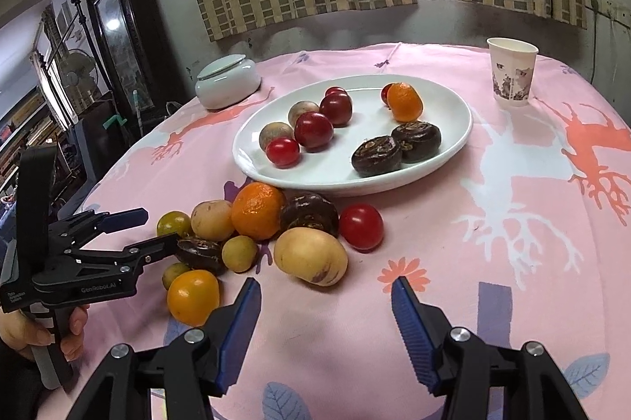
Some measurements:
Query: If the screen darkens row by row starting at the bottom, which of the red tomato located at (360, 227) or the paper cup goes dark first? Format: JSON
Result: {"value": "the red tomato"}
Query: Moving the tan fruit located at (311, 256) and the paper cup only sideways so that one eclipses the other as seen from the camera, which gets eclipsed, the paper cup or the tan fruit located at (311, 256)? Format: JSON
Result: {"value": "the paper cup"}
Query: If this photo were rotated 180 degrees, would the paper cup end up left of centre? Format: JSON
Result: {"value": "yes"}
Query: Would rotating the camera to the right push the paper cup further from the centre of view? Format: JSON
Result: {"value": "no"}
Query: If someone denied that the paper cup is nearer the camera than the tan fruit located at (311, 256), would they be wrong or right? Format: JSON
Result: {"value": "right"}
